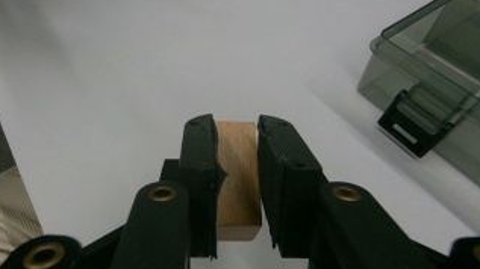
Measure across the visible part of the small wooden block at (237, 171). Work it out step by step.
Real size: about 3.5 cm
Edges: (237, 121), (239, 240)
Size in the image = sqrt((239 - 237)^2 + (240 - 121)^2) = 119 px
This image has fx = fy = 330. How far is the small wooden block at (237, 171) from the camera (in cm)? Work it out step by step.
Depth = focal length * real size / size in the image = 330 * 3.5 / 119 = 9.7 cm
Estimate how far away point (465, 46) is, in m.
0.187
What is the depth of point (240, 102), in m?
0.191
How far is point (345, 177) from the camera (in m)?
0.161
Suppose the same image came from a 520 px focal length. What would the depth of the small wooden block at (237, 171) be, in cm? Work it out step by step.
Depth = focal length * real size / size in the image = 520 * 3.5 / 119 = 15.3 cm
